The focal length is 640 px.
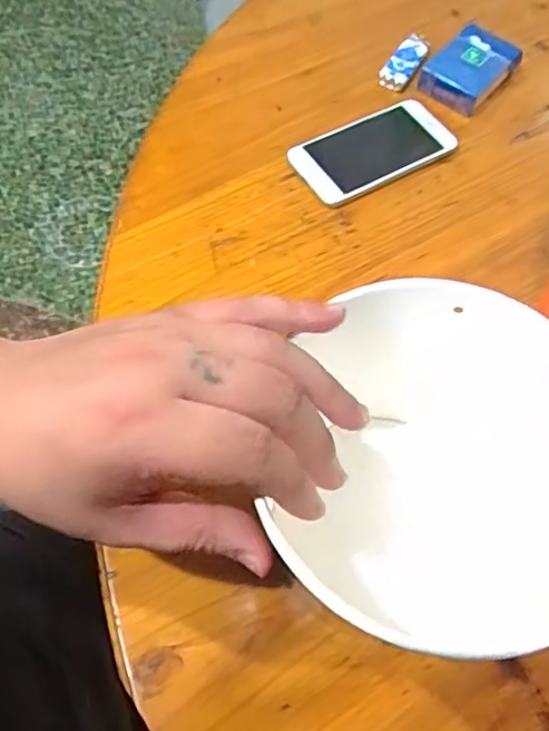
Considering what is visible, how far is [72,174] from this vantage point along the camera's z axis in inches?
57.34

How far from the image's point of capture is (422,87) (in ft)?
1.789

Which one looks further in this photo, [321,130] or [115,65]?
[115,65]

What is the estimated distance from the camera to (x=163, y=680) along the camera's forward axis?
0.334 metres

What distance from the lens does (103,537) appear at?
0.822 feet

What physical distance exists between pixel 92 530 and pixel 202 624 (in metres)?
0.130

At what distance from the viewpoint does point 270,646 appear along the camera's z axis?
0.345 m

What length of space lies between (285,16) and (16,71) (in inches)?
50.31

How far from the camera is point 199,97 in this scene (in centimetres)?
52.6

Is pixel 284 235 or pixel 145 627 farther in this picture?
pixel 284 235

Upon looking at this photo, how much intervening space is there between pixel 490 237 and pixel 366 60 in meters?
0.209

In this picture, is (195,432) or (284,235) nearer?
(195,432)

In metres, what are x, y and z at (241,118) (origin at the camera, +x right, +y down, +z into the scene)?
(-0.027, -0.202, 0.521)

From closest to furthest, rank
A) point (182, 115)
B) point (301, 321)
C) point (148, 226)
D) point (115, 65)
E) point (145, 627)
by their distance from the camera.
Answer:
point (301, 321) < point (145, 627) < point (148, 226) < point (182, 115) < point (115, 65)

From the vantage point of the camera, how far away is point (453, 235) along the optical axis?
48.7 centimetres

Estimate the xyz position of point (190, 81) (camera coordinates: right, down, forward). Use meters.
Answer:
(-0.070, -0.239, 0.537)

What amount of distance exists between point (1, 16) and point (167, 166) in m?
1.615

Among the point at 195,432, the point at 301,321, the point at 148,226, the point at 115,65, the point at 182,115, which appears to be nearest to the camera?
the point at 195,432

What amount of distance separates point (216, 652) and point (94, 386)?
189mm

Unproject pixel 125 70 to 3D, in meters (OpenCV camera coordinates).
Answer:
(-0.379, -0.749, 1.623)

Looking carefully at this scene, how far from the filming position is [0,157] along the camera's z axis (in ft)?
4.841

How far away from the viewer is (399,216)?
491 mm

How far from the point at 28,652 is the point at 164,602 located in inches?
2.81
